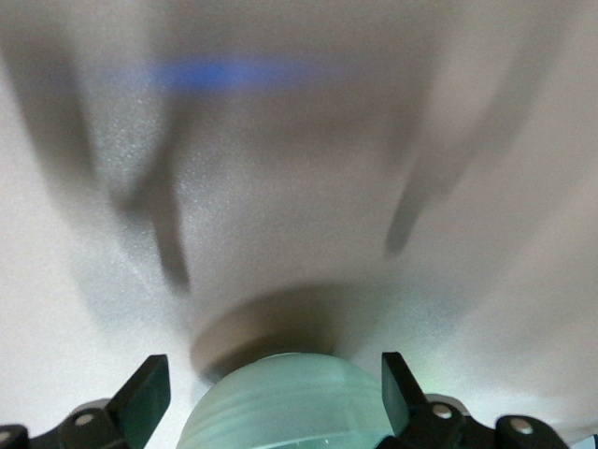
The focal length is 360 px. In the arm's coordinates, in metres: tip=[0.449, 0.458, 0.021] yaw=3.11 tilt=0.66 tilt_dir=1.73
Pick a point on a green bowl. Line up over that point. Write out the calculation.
Green bowl: pixel (297, 401)
Where the gripper would land: (277, 357)
Error right in the picture ≈ 0.006 m
Error up in the picture ≈ -0.008 m
Picture right, in the arm's axes = (cos(yaw), sin(yaw)) = (cos(3.11), sin(3.11)) = (-1.000, 0.032)
Picture up, in the arm's axes = (-sin(yaw), cos(yaw)) = (-0.032, -1.000)
Move = error right * picture right + error up * picture up = 0.006 * (-1.000, 0.032) + (-0.008) * (-0.032, -1.000) = (-0.006, 0.008) m
Target = tip + move = (0.449, 0.458) + (-0.006, 0.008) = (0.443, 0.466) m
Length of the move = sqrt((-0.006)^2 + 0.008^2) = 0.010 m
Already lined up (within 0.02 m)? 0.010 < 0.02, so yes
